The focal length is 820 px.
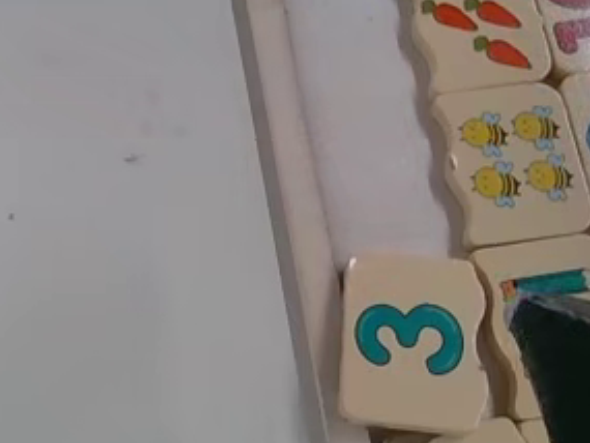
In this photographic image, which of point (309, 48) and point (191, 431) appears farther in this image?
point (309, 48)

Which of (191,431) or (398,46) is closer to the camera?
(191,431)

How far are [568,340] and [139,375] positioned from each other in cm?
10.2

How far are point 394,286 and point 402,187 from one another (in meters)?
0.024

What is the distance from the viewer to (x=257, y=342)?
17.5 centimetres

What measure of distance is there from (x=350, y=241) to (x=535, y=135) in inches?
1.90

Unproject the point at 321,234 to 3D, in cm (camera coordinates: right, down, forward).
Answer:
(0.6, 0.3, 18.2)

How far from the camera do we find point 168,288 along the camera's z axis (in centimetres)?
17.7

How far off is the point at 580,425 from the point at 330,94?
0.117 metres

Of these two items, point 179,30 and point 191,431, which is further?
point 179,30

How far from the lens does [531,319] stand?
10.1 centimetres

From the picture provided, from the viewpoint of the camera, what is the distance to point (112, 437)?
166mm

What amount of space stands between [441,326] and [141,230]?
2.68 inches

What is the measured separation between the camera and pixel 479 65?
0.196 m

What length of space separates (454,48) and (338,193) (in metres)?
0.045

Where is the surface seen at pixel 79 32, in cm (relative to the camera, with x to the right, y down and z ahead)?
(-5.3, -4.7, 19.6)

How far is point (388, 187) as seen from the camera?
187 millimetres

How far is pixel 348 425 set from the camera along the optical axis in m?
0.169

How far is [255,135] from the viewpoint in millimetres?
190

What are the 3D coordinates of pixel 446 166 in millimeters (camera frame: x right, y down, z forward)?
(33, -12, 189)

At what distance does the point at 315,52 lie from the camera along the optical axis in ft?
0.649
